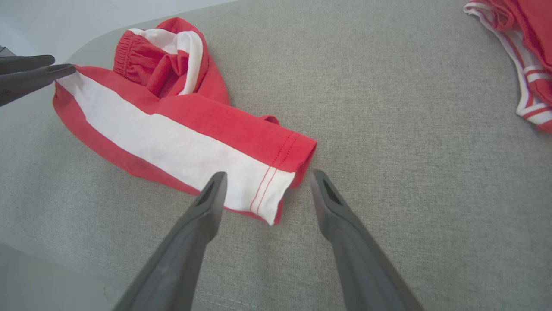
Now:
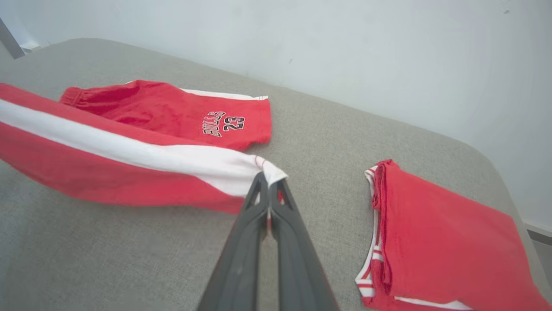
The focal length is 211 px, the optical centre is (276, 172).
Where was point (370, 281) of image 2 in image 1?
[540, 105]
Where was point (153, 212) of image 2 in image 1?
hidden
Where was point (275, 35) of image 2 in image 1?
out of view
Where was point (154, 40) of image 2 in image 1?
[159, 15]
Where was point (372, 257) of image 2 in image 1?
[529, 81]
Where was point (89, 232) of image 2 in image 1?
hidden
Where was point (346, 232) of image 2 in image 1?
[477, 70]
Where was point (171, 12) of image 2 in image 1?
out of view
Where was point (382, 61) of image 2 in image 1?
out of view
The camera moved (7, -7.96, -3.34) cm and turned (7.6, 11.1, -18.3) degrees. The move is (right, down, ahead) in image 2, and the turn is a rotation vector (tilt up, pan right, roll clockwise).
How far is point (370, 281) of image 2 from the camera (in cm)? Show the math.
In image 1: (540, 105)
Lens distortion: too large to triangulate
Depth ≈ 20.8 cm
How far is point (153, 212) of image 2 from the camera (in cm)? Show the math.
In image 1: hidden, so can't triangulate
Depth ≈ 23.2 cm
